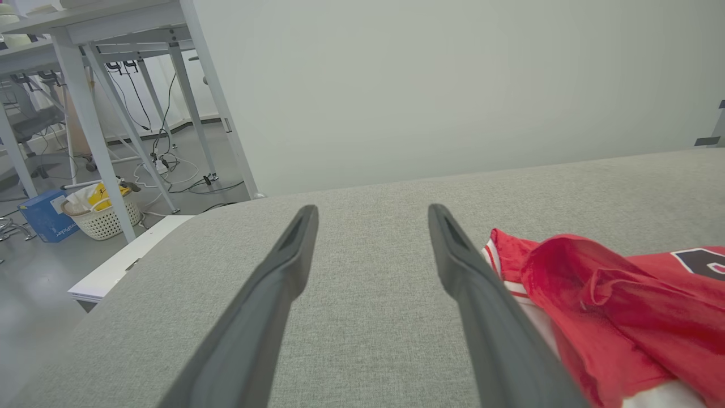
Prompt: Estimate the distance between the camera and pixel (x=456, y=328).
Response: 0.222m

Prompt: Estimate the distance between the camera and pixel (x=175, y=107).
Response: 2.776m

Prompt: Estimate the distance between the camera and the basket seen at (x=101, y=213).
Response: 1.129m

Prompt: Estimate the distance between the camera and the garment seen at (x=612, y=301).
Response: 0.177m

Prompt: Estimate the distance between the camera and pixel (x=618, y=125).
Response: 0.629m

Prompt: Estimate the distance between the camera and pixel (x=227, y=168).
Response: 1.753m

Prompt: Between pixel (x=583, y=205) and pixel (x=381, y=58), which is further from where the shot was taken?
Response: Pixel (x=381, y=58)

Prompt: What's the range from the camera to pixel (x=128, y=166)?
Response: 2.102m

